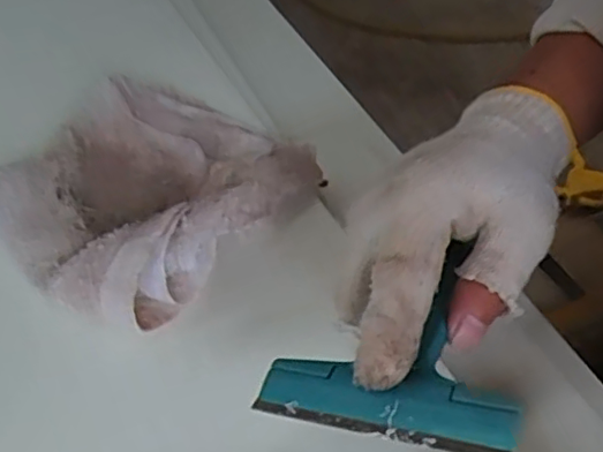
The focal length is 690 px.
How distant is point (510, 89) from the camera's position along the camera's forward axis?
35.0 cm

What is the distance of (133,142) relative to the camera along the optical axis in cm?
43.8

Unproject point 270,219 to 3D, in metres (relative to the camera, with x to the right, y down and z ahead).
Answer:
(-0.017, -0.004, 0.390)

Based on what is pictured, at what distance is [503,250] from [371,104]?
0.577 meters

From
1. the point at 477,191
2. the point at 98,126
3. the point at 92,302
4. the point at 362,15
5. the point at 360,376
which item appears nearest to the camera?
the point at 360,376

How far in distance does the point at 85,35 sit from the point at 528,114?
0.810 meters

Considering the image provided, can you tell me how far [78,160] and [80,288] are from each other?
101mm

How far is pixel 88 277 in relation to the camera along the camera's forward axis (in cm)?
34.4

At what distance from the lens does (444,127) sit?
81.1 centimetres

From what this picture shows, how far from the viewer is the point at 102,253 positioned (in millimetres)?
349

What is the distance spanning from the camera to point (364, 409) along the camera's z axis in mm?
265

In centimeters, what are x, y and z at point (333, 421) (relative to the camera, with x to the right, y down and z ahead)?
(1.2, 7.5, 26.6)

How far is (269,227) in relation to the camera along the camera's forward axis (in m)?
0.389

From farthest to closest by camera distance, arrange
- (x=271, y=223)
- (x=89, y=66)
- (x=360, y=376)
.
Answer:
(x=89, y=66)
(x=271, y=223)
(x=360, y=376)

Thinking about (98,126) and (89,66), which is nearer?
(98,126)

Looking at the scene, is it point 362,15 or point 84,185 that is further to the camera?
point 362,15

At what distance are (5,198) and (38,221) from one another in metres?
0.023

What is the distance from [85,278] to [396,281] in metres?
0.159

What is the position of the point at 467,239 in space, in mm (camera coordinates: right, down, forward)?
(75, 6, 309)

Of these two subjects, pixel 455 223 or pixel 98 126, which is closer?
pixel 455 223

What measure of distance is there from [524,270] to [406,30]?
2.325ft

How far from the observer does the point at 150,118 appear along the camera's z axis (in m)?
0.452

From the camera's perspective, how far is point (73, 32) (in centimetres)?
99.1
